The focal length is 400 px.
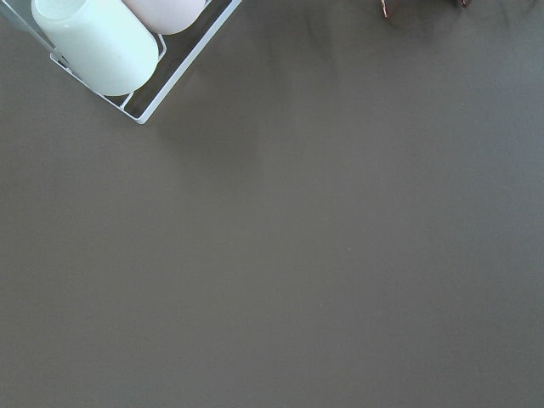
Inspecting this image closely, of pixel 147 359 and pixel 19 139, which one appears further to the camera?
pixel 19 139

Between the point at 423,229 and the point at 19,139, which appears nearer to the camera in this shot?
the point at 423,229

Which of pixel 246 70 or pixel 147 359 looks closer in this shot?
pixel 147 359

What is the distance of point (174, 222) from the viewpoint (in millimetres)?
414

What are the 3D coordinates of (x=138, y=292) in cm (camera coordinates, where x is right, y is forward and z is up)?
(-13.7, 40.4, -8.8)

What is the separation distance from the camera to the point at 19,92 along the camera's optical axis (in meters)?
0.443

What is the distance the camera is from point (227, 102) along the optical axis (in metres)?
0.433

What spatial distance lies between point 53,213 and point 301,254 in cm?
26.6

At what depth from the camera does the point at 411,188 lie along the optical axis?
0.413m

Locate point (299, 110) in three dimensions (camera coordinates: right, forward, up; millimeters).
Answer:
(30, 429, 104)

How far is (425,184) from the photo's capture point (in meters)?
0.413

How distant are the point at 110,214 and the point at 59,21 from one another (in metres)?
0.192

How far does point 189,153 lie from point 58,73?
180mm

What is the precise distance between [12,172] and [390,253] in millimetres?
413

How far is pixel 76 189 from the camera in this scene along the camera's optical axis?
1.389 ft

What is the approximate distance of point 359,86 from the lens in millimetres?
432

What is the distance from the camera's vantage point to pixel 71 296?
1.332 feet

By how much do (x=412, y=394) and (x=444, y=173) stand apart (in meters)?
0.223

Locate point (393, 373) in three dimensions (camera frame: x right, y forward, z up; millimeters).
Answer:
(118, 385, -163)

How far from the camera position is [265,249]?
0.407 m

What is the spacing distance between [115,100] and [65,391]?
30.3 centimetres
